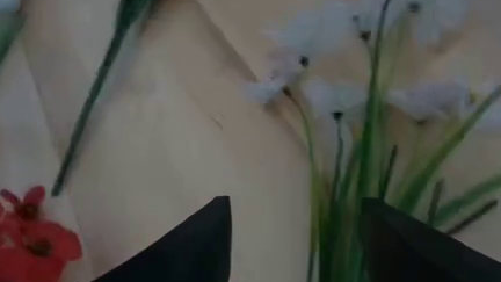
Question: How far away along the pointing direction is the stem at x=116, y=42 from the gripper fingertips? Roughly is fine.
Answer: 16 centimeters

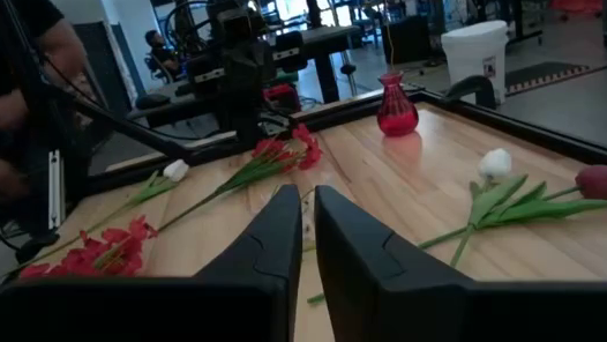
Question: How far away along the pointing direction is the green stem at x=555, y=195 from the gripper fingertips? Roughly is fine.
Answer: 24 centimeters

